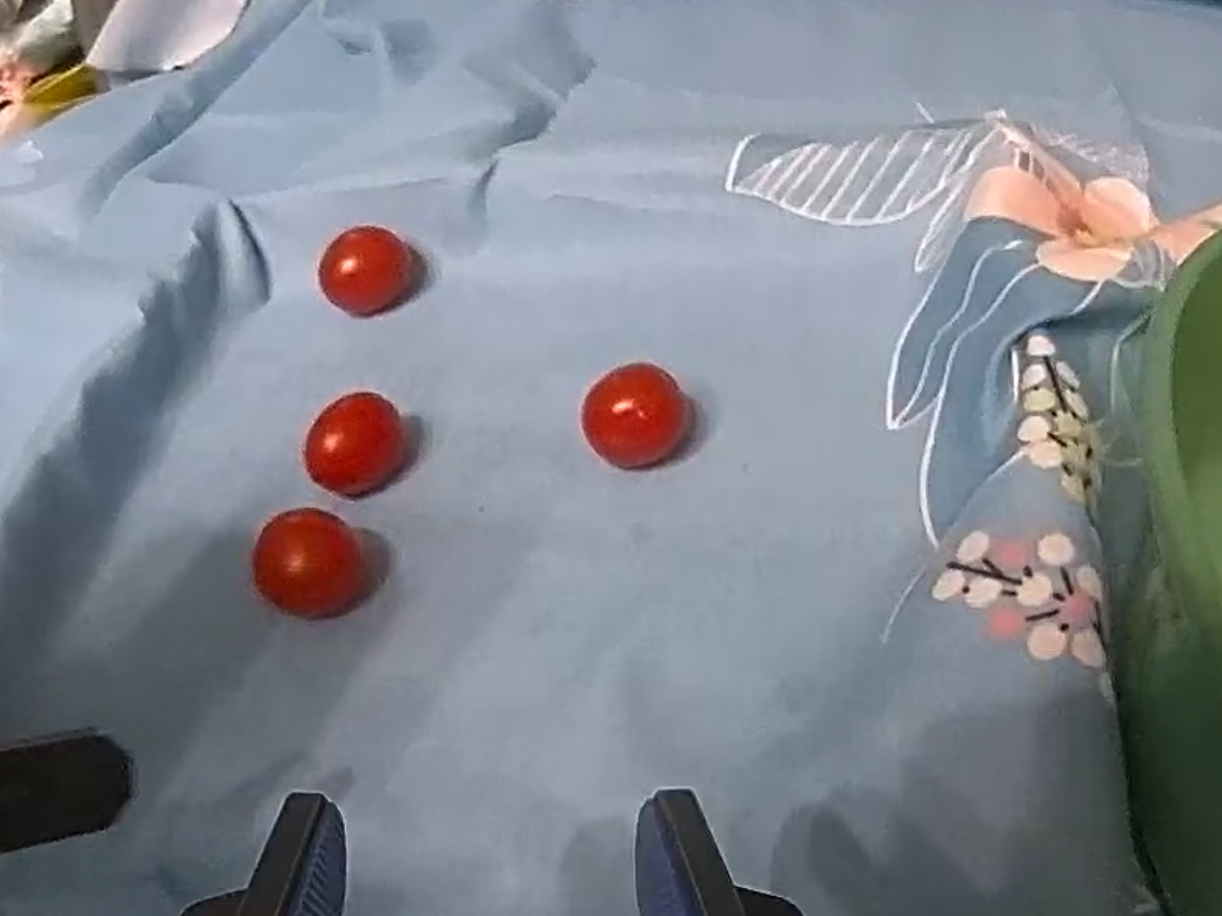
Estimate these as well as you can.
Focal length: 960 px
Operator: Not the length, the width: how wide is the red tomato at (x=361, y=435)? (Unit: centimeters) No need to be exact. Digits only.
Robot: 3
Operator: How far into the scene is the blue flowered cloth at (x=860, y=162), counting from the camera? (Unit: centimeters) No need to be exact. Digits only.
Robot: 27
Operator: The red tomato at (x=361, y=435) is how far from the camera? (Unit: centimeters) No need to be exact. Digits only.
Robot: 26
